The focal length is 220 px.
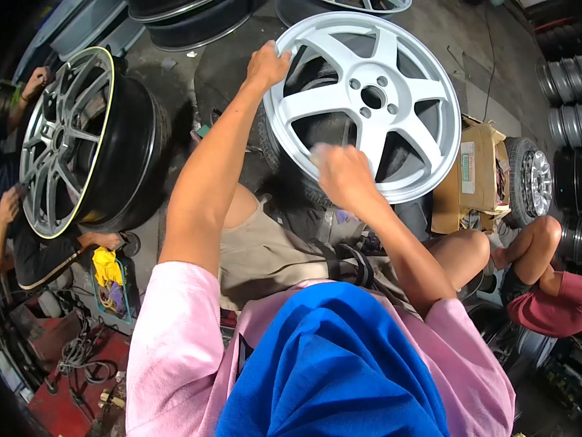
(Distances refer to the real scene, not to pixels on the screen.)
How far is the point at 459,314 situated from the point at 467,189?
0.569 meters

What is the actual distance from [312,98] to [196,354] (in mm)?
420

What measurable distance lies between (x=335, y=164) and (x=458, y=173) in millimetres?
648

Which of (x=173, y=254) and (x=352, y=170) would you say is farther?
(x=352, y=170)

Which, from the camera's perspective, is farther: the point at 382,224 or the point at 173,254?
the point at 382,224

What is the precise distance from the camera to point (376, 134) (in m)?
0.385

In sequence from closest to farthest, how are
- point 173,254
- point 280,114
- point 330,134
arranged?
point 173,254 → point 280,114 → point 330,134

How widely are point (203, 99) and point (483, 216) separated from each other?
4.142 feet

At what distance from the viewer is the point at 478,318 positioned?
809 mm

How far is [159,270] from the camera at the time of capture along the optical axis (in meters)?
0.188

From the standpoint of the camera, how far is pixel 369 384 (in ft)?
0.419

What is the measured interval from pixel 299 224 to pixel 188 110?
23.21 inches

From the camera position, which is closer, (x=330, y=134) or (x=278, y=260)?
(x=278, y=260)

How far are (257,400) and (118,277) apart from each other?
2.893 feet

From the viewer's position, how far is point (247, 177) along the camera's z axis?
0.733 metres

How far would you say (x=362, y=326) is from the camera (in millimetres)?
236

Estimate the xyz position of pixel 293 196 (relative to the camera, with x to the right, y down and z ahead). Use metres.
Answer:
(0.006, -0.074, 0.744)

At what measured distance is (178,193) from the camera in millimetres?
234

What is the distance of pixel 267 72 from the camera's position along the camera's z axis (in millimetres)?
307

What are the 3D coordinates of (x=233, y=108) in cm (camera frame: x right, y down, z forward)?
(-8.4, -15.5, 28.3)

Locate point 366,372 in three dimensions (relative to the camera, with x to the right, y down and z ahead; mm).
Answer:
(57, 121, 138)

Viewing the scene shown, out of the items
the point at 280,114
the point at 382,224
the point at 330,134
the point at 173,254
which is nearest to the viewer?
the point at 173,254

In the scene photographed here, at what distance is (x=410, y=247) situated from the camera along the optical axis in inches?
11.16
